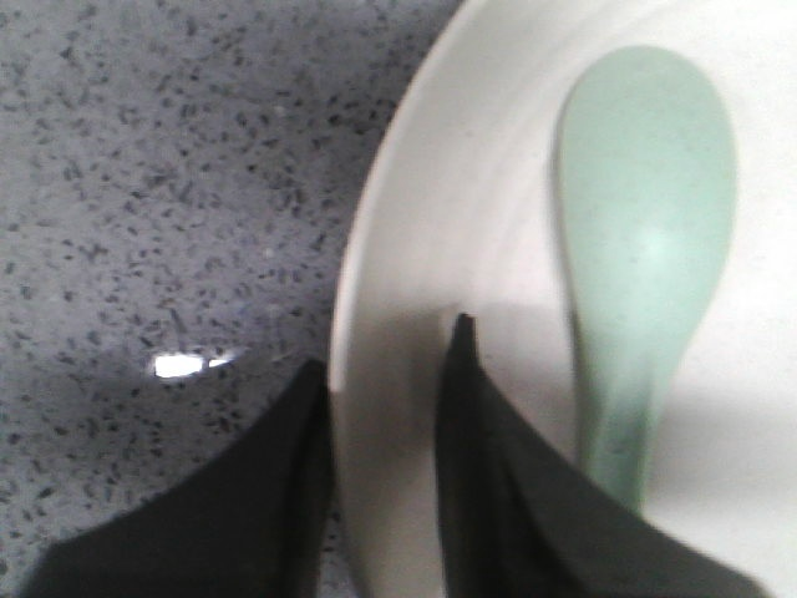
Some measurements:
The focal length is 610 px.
Before I do anything, I need to know how wide the teal spoon is. No need to be exact. Reply in plain English. -> Just about 31 millimeters.
Estimate the physical length of the teal spoon from the picture. No need to be exact. Reply in plain English. -> Somewhere around 94 millimeters.
camera to the plate distance pls
No need to be exact. Reply in plain English. -> The plate sits about 127 millimeters away.
